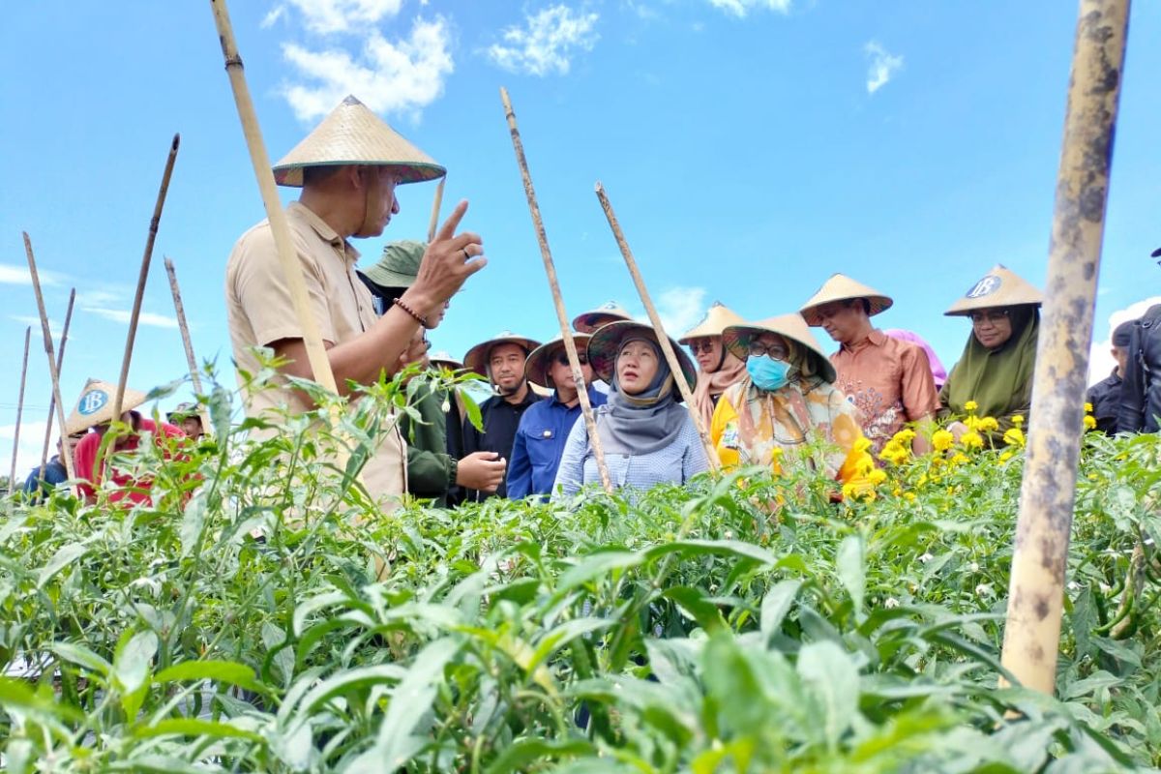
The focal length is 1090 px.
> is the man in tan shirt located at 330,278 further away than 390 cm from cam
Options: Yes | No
No
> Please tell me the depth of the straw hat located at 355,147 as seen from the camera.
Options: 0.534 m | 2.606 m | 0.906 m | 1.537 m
2.606 m
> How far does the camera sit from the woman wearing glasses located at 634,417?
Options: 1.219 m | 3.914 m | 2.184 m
3.914 m
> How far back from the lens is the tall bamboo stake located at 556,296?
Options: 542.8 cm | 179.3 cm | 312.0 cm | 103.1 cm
312.0 cm
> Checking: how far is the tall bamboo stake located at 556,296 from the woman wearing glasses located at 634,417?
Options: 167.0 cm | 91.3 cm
91.3 cm
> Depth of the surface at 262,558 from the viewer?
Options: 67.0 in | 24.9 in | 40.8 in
67.0 in
